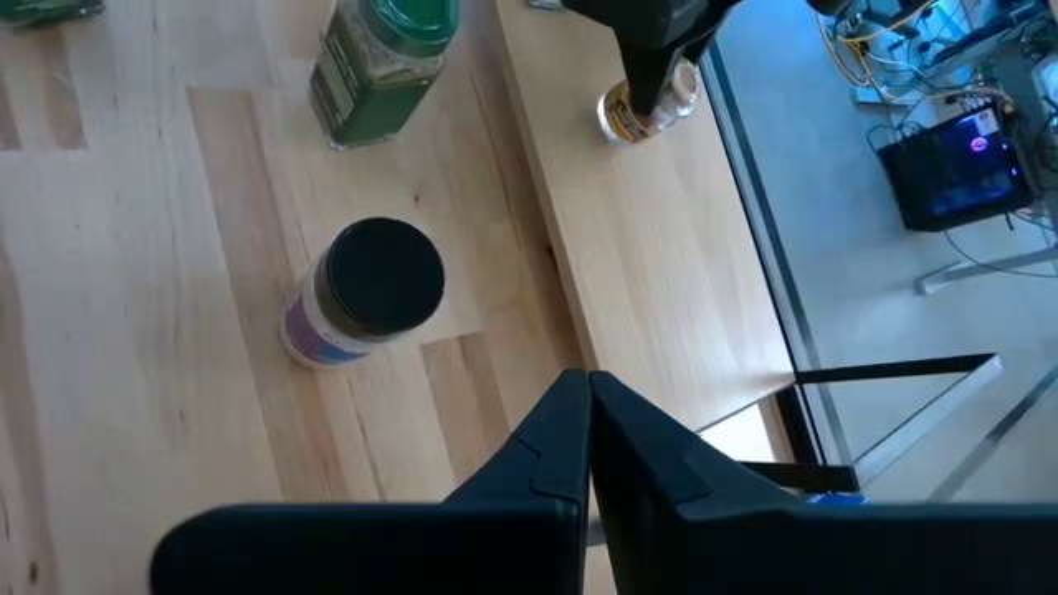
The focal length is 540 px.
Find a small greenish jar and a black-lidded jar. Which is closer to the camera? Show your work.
Small greenish jar: pixel (387, 38), depth ≈ 23.4 cm
Black-lidded jar: pixel (369, 295), depth ≈ 19.1 cm
Compare the depths: 19.1 < 23.4
Closer to the camera: black-lidded jar
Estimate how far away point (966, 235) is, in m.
2.889
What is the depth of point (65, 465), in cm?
21.9
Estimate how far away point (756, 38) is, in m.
2.300
